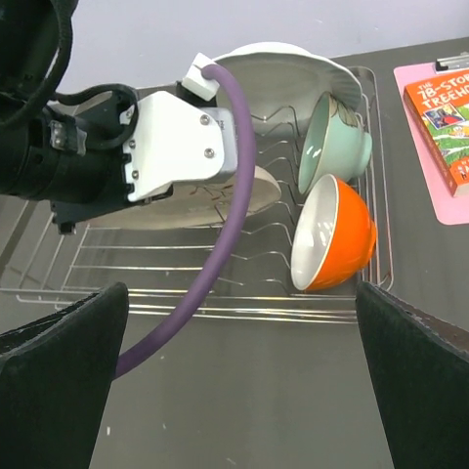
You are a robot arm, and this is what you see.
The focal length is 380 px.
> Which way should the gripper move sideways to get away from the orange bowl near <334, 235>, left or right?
left
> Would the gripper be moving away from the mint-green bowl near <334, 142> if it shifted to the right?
no
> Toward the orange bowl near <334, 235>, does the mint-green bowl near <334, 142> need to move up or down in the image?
down
